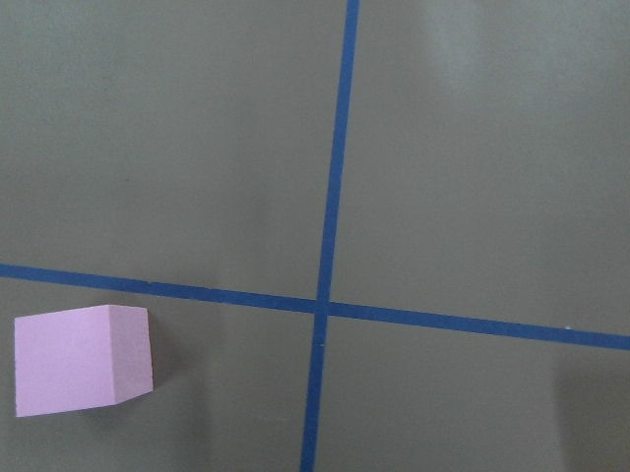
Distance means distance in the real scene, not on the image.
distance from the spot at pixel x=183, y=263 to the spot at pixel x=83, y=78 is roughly 0.180m
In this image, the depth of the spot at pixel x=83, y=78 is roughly 0.379m.
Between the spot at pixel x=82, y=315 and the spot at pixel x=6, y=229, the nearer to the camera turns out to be the spot at pixel x=82, y=315.
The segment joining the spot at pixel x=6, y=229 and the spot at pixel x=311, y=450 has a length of 0.292m.
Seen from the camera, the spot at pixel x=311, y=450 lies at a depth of 0.322m.
